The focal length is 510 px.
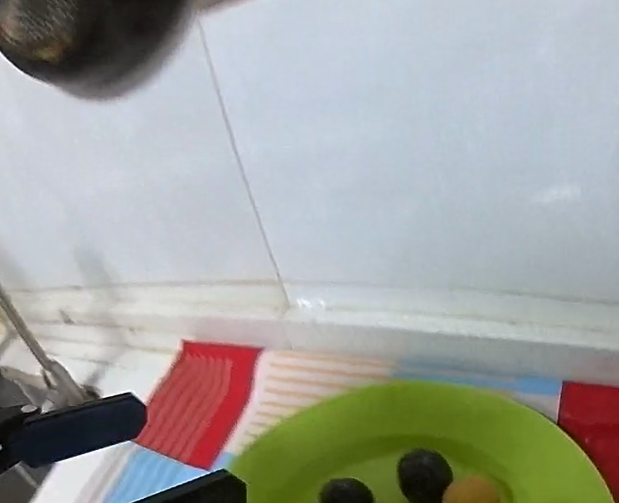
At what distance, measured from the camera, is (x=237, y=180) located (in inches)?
12.60

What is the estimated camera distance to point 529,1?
0.609 feet

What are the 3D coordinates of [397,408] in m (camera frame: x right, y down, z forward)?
(0.048, 0.088, 0.274)

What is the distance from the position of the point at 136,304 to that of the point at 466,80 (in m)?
0.339

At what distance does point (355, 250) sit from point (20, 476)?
1.235 feet

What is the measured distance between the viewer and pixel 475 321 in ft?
0.922

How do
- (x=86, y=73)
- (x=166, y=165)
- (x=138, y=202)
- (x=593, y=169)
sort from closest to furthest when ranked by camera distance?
(x=593, y=169), (x=86, y=73), (x=166, y=165), (x=138, y=202)

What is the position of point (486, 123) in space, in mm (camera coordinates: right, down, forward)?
(78, -63, 225)

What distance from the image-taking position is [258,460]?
0.273 metres

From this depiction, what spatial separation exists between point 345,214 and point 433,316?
80mm

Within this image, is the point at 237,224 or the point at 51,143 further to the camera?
the point at 51,143

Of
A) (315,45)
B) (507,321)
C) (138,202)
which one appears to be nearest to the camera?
(315,45)

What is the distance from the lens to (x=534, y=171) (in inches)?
8.84

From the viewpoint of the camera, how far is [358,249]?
0.304 metres

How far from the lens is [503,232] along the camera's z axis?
9.83 inches

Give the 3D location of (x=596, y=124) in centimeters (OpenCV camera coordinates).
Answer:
(12.0, -6.3, 19.7)

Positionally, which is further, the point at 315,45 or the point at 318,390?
the point at 318,390

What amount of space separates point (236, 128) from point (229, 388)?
0.580 ft

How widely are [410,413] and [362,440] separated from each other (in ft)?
0.102

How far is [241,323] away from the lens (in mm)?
369

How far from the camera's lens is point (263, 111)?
28.3cm

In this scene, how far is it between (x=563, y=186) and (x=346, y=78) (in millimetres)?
118
